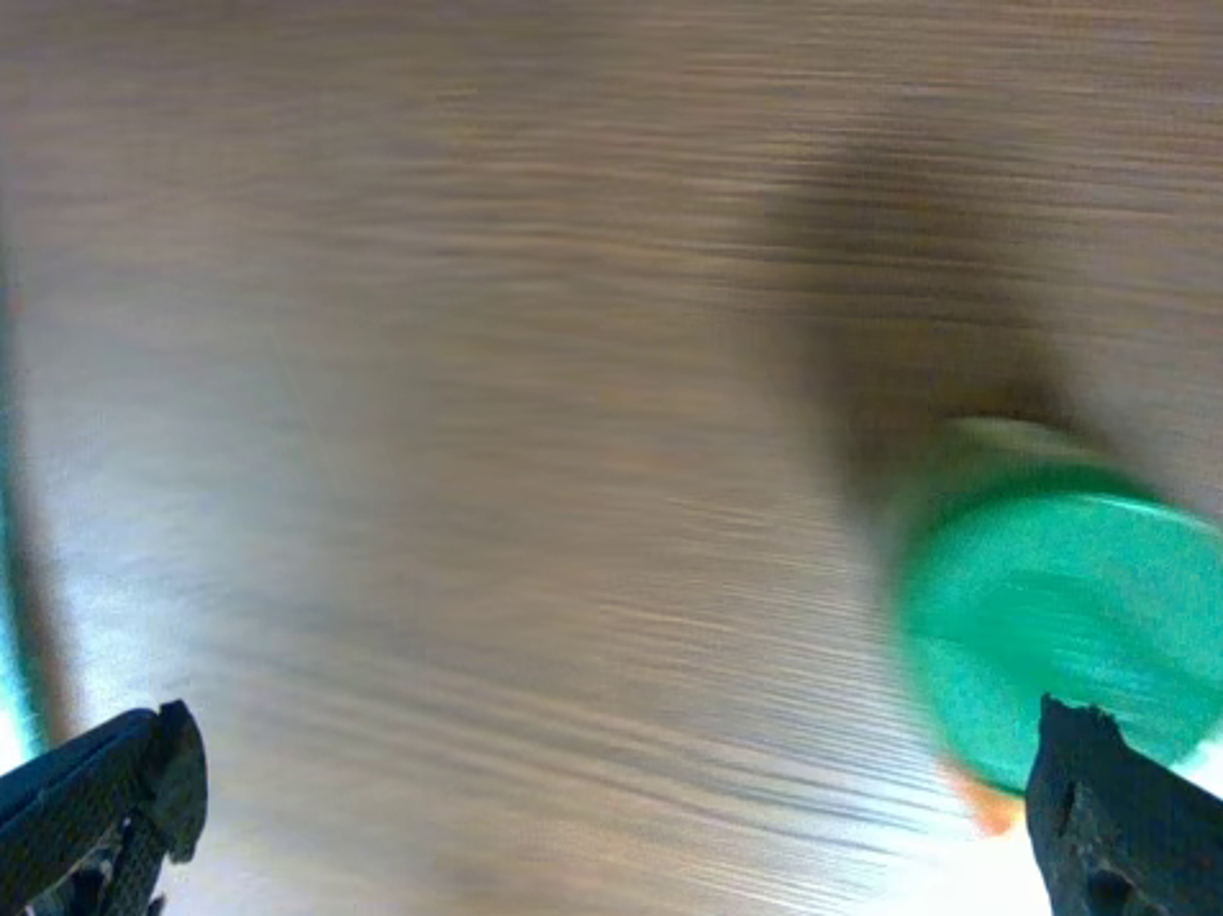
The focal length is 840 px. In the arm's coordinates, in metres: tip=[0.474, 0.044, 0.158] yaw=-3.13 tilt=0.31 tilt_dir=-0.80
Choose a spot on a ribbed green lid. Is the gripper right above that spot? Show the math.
Ribbed green lid: pixel (1075, 593)
Where the gripper would land: (713, 468)
Error right in the picture: about 0.074 m
Error up in the picture: about -0.002 m
Picture right, in the arm's axes = (cos(yaw), sin(yaw)) = (cos(-3.13), sin(-3.13)) = (-1.000, -0.012)
Picture up, in the arm's axes = (-sin(yaw), cos(yaw)) = (0.012, -1.000)
Move = error right * picture right + error up * picture up = 0.074 * (-1.000, -0.012) + (-0.002) * (0.012, -1.000) = (-0.074, 0.001) m
Goal = tip + move = (0.474, 0.044) + (-0.074, 0.001) = (0.400, 0.045) m
Distance to move = sqrt((-0.074)^2 + 0.001^2) = 0.074 m
Lined up (within 0.02 m)? 0.074 >= 0.02, so no
